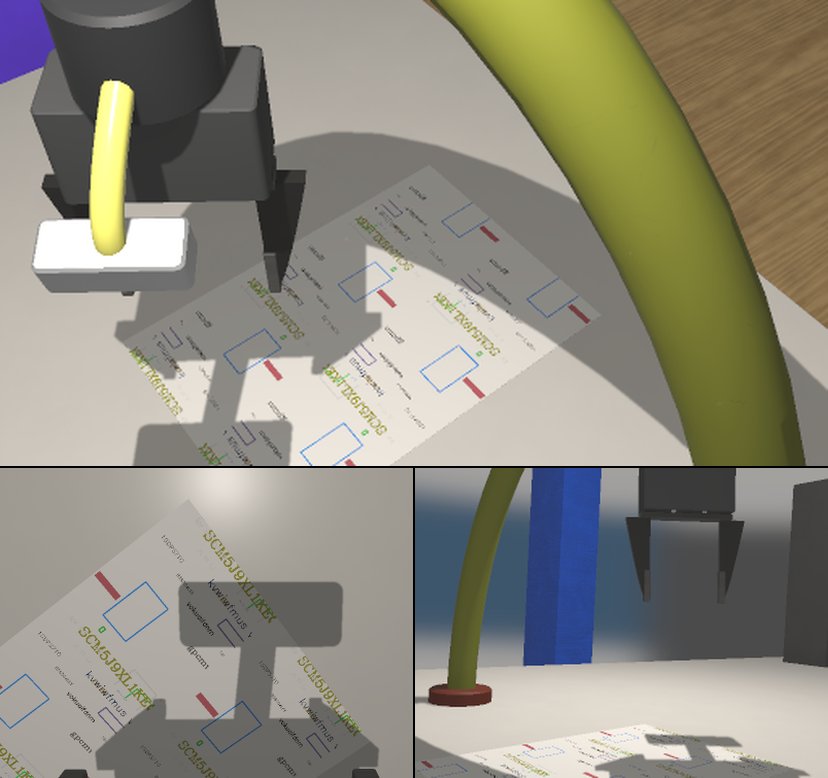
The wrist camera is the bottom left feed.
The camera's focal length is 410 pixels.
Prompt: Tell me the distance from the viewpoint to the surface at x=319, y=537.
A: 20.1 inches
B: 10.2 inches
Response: B

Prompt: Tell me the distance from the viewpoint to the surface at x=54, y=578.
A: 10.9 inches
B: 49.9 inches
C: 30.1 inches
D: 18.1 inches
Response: A

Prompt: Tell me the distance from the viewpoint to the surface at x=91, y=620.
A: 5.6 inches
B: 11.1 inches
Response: B

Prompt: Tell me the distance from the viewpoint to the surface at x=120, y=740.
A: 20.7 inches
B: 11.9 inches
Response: B

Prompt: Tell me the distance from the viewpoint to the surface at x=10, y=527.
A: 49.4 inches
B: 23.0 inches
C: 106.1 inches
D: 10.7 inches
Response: D

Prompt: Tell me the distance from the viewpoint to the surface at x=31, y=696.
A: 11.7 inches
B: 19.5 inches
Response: A

